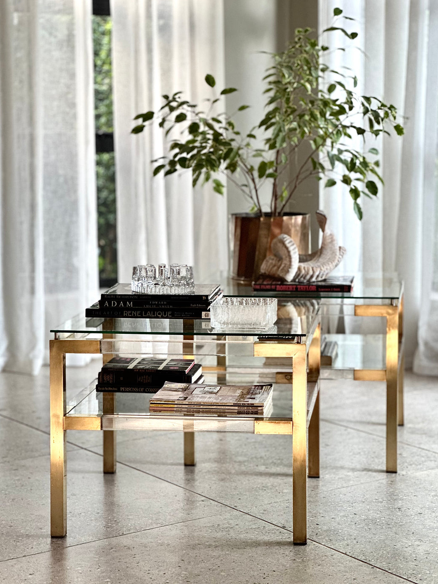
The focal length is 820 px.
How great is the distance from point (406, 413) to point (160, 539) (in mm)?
1474

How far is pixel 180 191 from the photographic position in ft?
13.2

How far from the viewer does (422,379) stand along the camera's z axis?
3.72m

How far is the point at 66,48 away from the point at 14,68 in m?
0.26

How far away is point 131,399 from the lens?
2.11 m

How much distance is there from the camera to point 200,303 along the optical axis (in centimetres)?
203

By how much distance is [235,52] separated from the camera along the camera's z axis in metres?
4.10

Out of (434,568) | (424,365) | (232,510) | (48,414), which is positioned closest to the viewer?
(434,568)

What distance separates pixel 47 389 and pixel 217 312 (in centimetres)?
188

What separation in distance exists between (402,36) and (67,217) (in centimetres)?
179

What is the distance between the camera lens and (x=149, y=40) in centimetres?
396

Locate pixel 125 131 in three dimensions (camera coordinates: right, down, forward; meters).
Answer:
(-0.46, -0.79, 4.04)

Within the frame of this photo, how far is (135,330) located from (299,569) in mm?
663

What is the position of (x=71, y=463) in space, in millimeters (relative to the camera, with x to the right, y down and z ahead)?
(-467, 543, 2607)

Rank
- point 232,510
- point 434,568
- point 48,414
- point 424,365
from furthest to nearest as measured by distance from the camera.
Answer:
point 424,365 → point 48,414 → point 232,510 → point 434,568

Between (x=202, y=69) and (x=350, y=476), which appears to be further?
(x=202, y=69)

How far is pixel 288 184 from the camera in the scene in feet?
11.8

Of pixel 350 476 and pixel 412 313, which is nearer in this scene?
pixel 350 476

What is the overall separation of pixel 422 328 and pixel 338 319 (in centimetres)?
46

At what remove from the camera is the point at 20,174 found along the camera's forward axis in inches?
155

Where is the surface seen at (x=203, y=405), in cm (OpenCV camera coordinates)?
(-4, 27, 198)

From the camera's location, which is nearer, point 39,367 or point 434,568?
point 434,568

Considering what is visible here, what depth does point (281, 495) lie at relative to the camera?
232 centimetres
